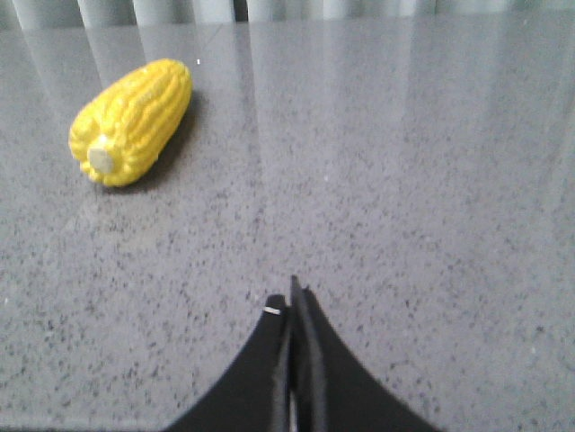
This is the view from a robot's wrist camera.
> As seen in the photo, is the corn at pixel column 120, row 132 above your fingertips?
yes
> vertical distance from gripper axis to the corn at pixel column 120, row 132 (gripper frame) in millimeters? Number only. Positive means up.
20
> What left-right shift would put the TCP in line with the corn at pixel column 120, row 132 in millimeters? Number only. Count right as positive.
-99
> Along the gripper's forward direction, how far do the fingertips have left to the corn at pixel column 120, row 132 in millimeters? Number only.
157
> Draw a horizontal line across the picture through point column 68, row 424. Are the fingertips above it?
yes
